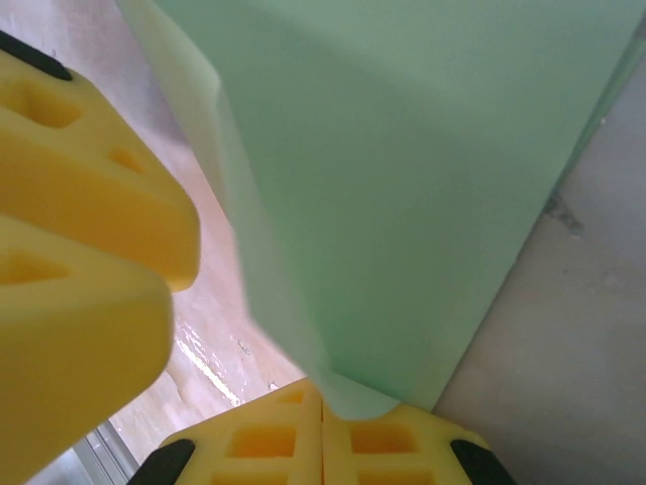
Question: Relative to pixel (7, 189), how far back does the sheet at (404, 182) sit?
A: 4 centimeters
B: 2 centimeters
Answer: B

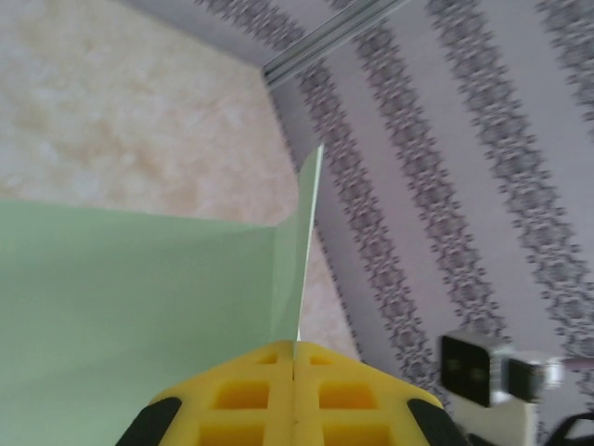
Question: Relative to pixel (510, 76), how far back does pixel (390, 272) sit?
A: 22 centimeters
B: 38 centimeters
C: 12 centimeters
D: 66 centimeters
Answer: C

